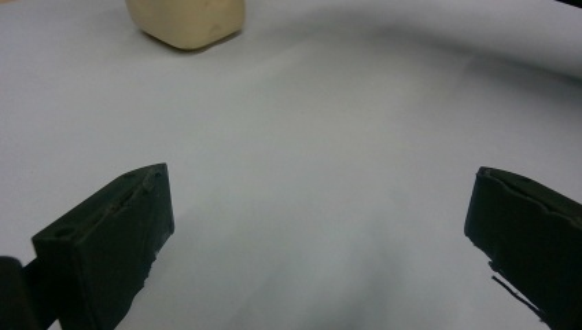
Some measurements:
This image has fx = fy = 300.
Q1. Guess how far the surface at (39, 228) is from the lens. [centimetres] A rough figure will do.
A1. The camera is 14 centimetres from the surface at (39, 228).

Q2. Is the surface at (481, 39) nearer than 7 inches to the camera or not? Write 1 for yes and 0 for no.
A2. 0

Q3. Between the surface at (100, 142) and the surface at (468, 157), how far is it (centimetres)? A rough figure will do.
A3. I'd say 24 centimetres.

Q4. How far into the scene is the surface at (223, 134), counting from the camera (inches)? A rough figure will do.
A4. Approximately 8 inches.

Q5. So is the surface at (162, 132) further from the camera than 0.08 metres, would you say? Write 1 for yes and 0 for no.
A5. 1

